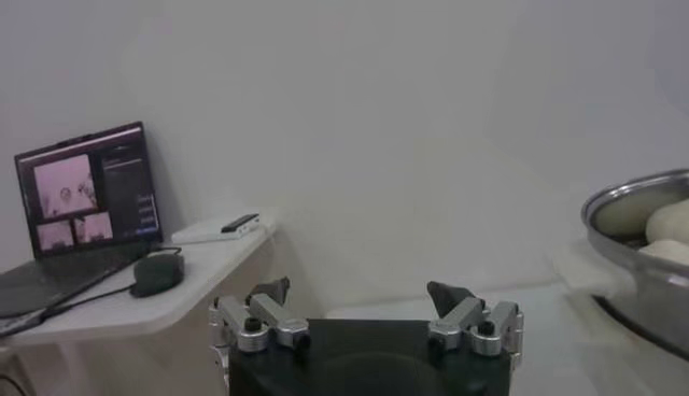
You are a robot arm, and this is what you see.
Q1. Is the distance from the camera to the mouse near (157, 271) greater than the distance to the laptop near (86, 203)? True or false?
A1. false

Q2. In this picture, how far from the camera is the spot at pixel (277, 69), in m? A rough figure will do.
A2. roughly 0.65 metres

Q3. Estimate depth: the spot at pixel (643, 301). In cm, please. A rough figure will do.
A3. roughly 29 centimetres

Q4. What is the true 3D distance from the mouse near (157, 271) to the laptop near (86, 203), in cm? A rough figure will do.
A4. roughly 44 centimetres

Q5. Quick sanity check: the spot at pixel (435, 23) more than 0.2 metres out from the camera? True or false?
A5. true

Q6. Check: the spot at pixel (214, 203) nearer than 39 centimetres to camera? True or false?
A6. false

